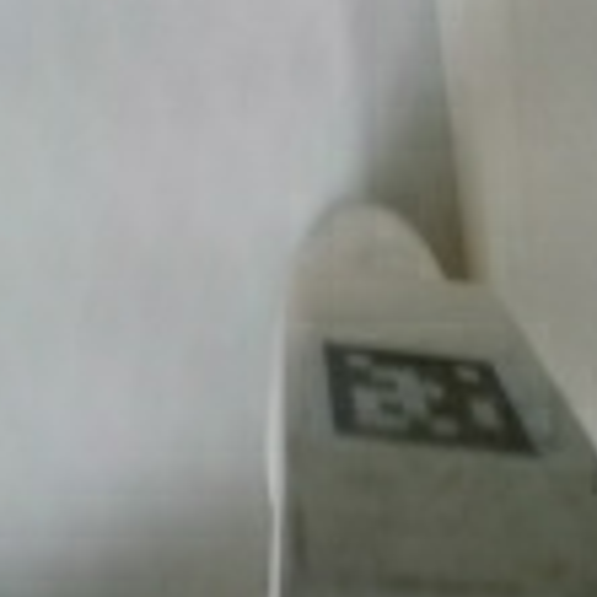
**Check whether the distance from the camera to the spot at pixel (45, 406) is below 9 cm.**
No

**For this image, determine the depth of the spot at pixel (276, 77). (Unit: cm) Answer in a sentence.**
Along the camera's viewing axis, the spot at pixel (276, 77) is 14.3 cm out.

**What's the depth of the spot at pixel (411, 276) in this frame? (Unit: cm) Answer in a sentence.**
The camera sees the spot at pixel (411, 276) at a depth of 13.3 cm.

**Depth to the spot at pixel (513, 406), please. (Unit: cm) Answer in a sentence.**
From where the picture was taken, the spot at pixel (513, 406) is about 8.5 cm away.

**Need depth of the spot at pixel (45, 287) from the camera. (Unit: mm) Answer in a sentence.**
The spot at pixel (45, 287) lies at roughly 147 mm from the camera.

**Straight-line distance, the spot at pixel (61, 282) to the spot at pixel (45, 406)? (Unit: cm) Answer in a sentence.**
Measured in 3D, the distance from the spot at pixel (61, 282) to the spot at pixel (45, 406) is 1.3 cm.

